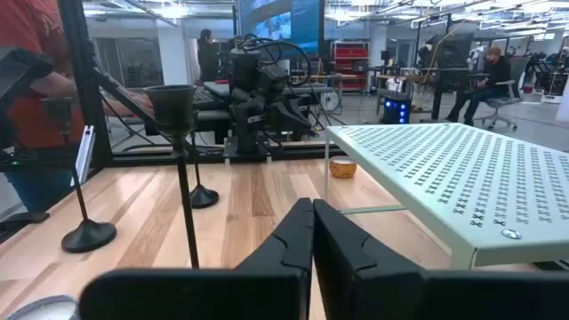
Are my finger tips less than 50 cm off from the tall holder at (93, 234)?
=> yep
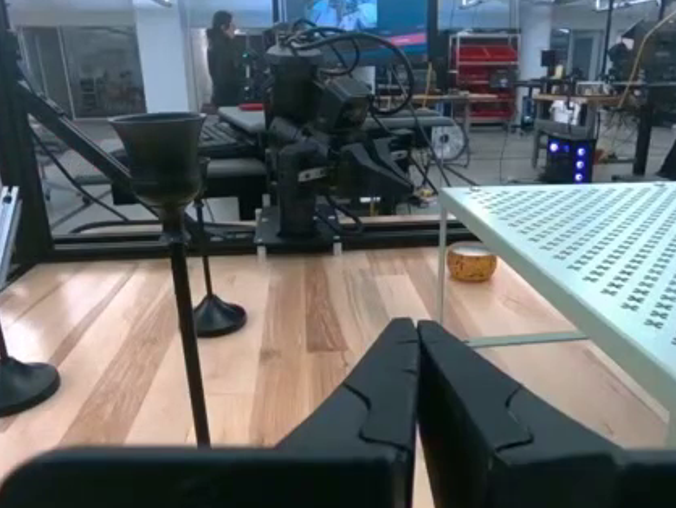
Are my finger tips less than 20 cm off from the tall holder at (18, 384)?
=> nope
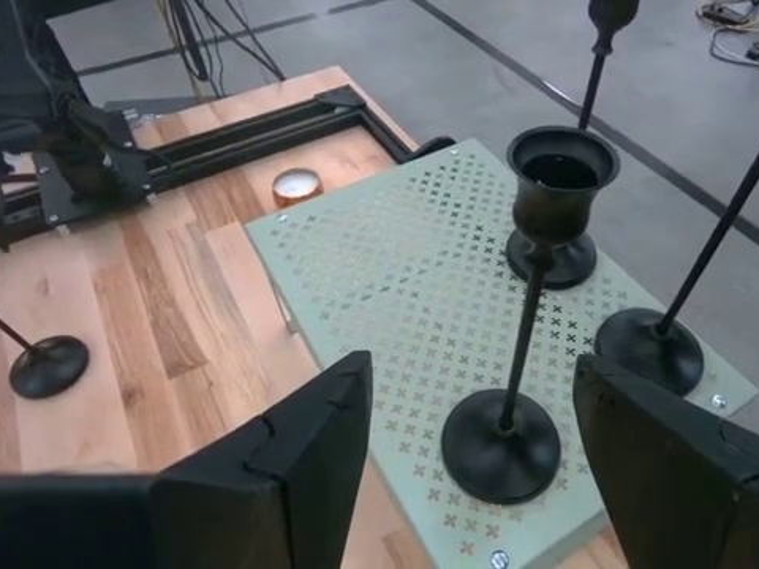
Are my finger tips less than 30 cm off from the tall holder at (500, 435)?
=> yep
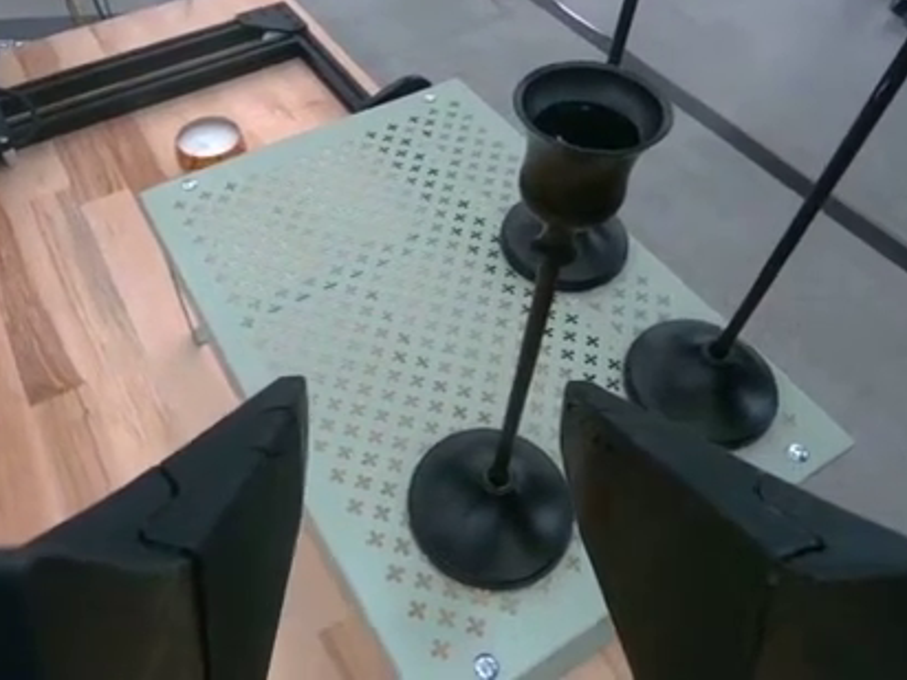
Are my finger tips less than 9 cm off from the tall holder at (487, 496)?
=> nope
